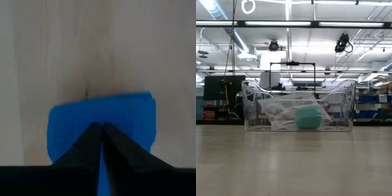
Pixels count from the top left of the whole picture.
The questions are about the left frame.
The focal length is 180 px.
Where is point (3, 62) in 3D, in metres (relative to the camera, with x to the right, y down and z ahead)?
(-0.084, -0.031, 0.151)

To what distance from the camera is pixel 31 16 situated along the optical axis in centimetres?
14.3

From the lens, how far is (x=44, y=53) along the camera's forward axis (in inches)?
5.78

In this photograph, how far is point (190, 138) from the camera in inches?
5.88

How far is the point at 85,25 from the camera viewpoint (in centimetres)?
14.0

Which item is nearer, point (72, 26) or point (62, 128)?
point (62, 128)

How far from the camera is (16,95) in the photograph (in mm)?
156

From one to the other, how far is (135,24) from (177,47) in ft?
0.117

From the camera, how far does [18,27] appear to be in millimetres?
145

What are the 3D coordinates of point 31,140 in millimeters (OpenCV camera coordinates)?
(-62, 40, 162)

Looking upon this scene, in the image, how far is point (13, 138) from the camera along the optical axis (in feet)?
0.537

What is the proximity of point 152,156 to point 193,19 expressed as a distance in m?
0.115

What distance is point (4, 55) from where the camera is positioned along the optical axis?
15.0 cm

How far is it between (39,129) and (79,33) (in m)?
0.091

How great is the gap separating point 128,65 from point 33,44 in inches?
3.22

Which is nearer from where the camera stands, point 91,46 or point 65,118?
point 65,118
